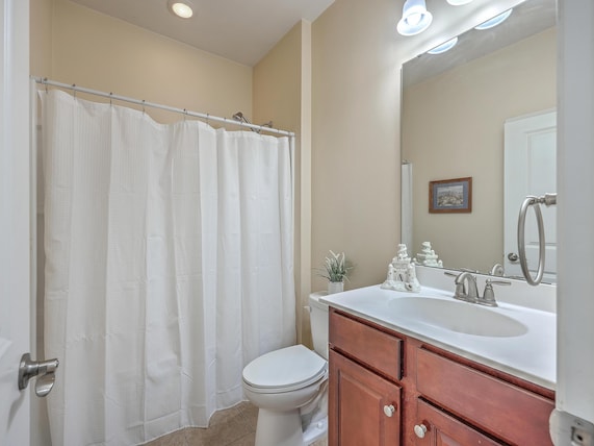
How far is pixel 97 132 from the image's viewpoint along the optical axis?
138 cm

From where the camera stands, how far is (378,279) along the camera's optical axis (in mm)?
1572

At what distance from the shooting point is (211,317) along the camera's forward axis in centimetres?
169

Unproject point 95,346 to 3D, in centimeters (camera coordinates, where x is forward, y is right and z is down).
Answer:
(139, -107, 65)

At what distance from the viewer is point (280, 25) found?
6.67 ft

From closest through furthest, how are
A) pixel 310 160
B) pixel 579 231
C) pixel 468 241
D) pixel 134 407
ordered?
pixel 579 231
pixel 468 241
pixel 134 407
pixel 310 160

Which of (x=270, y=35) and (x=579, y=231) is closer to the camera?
(x=579, y=231)

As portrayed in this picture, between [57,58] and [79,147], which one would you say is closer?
[79,147]

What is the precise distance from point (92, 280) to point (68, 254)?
0.18m

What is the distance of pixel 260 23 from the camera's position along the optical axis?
6.59 feet

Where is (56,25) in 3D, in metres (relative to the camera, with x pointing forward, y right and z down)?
(1.73, -1.59, -1.30)

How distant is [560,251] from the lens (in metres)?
0.35

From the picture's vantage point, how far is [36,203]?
1.27 metres

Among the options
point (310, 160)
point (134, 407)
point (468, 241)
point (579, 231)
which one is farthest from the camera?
point (310, 160)

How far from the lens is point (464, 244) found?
4.05 ft

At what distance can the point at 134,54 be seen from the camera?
6.66 feet

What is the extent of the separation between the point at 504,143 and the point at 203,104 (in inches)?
86.6

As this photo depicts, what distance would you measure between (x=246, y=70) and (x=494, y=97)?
218 cm

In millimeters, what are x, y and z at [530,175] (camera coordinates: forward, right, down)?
(1038, 898, -183)

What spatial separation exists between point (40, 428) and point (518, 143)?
2.50 meters

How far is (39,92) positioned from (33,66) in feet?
0.58

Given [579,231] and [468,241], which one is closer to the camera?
[579,231]

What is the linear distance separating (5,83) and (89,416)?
1.66 meters
